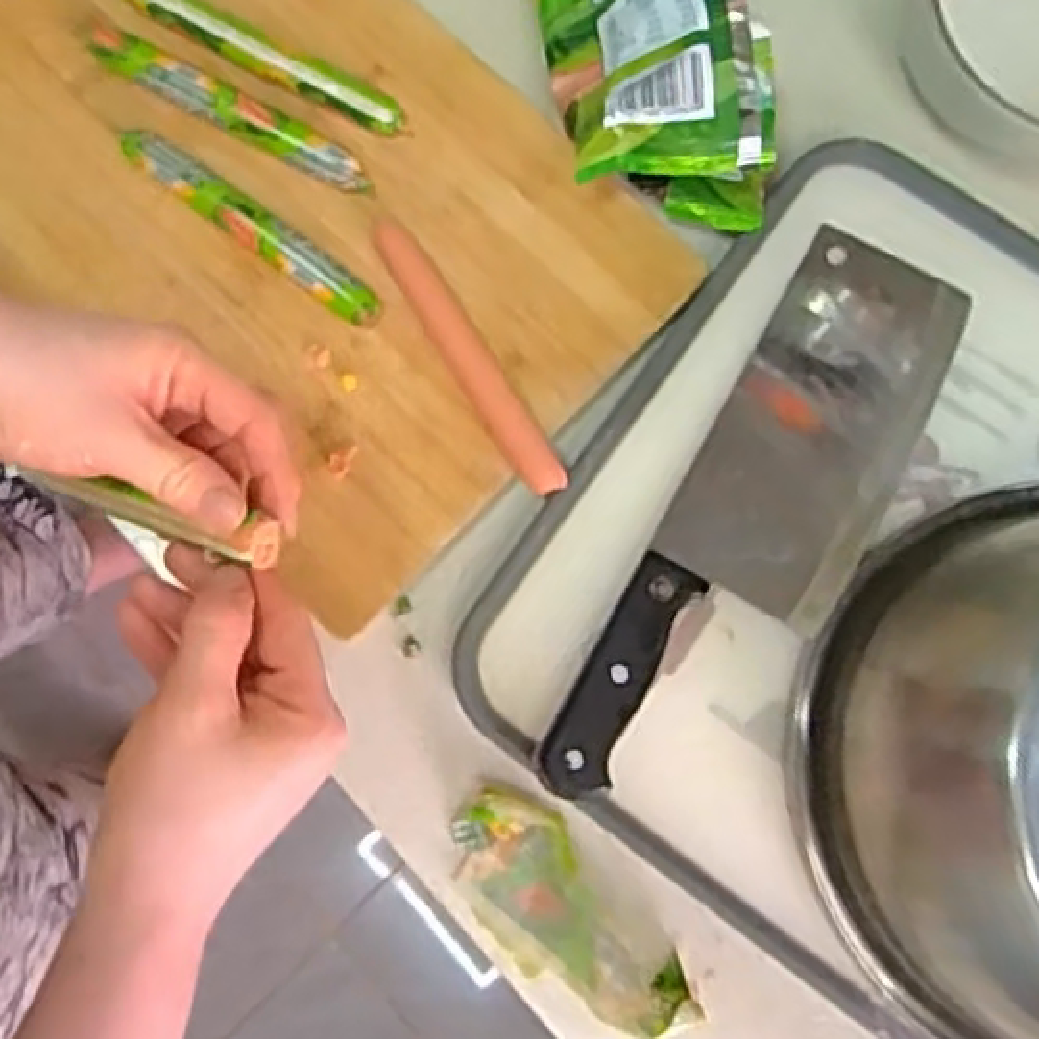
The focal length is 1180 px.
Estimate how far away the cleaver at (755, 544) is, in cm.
53.0
